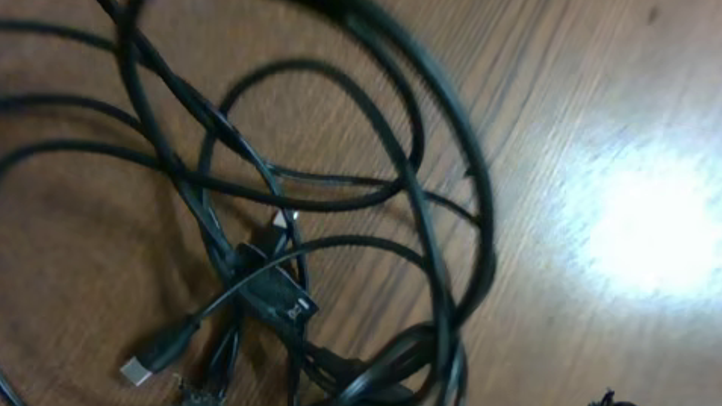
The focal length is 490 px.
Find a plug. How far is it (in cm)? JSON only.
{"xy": [164, 349], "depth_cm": 17.1}
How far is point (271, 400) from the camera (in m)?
0.18
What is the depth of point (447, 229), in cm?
20.7
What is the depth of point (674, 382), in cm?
23.3
